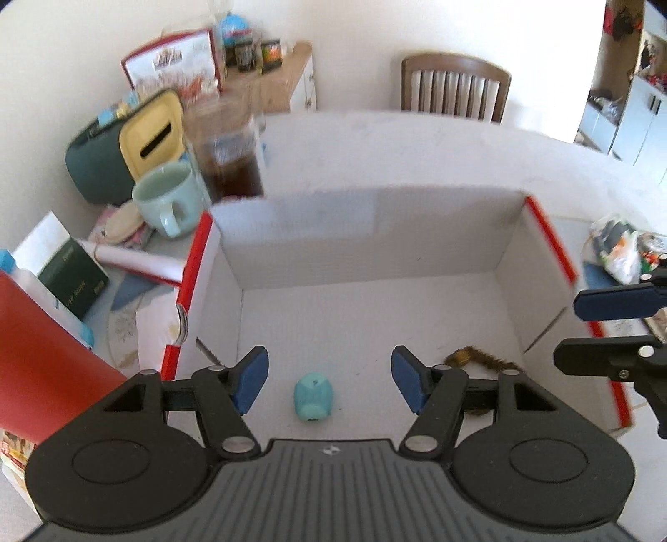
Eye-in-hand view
Query: Estimate the distance from the camera to pixel (76, 312).
Result: About 287 millimetres
Query: Which sits further from the lens, pixel (479, 162) or pixel (150, 318)?
Result: Pixel (479, 162)
Query: Measure the straight-line distance from pixel (76, 312) to pixel (479, 162).
Result: About 625 millimetres
Query: What is the depth value of pixel (123, 160)?
Result: About 337 millimetres
Query: How far away from the viewer does pixel (574, 256) sit?
Result: About 323 millimetres
Query: Measure the straight-line distance from pixel (574, 256) to pixel (367, 237).
Result: About 298 millimetres
